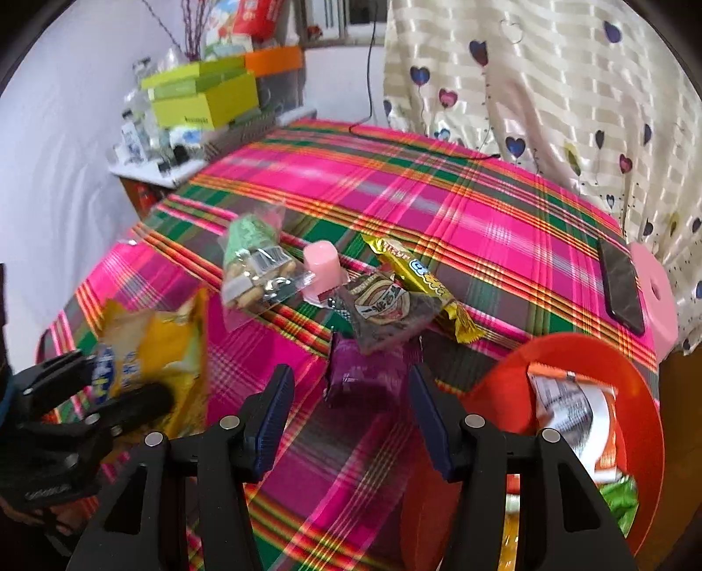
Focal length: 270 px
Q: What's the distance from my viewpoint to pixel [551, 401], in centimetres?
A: I'd say 12.7 centimetres.
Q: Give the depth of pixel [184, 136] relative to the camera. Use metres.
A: The camera is 0.418 metres from pixel [184, 136].
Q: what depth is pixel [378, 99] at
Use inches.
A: Looks like 21.6 inches.
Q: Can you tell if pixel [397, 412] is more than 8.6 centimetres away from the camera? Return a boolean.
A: true
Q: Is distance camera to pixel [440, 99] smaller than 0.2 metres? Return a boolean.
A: false
